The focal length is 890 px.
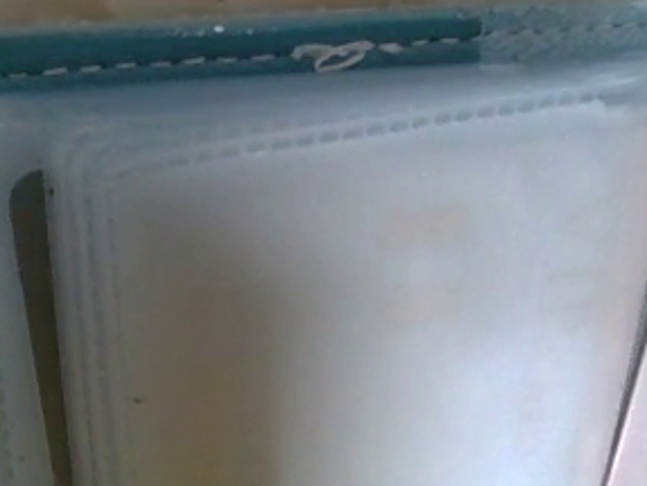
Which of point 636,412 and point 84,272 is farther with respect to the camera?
point 636,412

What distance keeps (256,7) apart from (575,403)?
0.175 feet

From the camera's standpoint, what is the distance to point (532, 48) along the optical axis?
0.284ft

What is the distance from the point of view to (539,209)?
0.276 feet

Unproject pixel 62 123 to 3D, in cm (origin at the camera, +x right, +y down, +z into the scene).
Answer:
(-2.0, -0.9, 6.7)

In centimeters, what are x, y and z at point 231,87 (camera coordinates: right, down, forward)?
(-0.8, -1.3, 7.5)

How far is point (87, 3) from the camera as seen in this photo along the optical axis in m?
0.074

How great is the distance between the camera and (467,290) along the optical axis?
0.085 meters

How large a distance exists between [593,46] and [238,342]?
4.5 centimetres

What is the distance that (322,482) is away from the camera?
0.289ft

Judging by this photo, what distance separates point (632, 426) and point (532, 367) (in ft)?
0.064

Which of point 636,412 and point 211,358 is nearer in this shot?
point 211,358

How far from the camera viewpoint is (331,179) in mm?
75

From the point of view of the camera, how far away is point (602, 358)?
0.096m

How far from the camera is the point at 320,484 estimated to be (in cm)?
8.8

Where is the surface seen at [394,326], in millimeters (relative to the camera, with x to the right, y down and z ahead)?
(6, 8, 83)

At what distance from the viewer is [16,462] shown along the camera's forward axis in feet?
0.256

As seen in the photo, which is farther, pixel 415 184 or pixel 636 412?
pixel 636 412

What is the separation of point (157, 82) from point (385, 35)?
0.021 metres
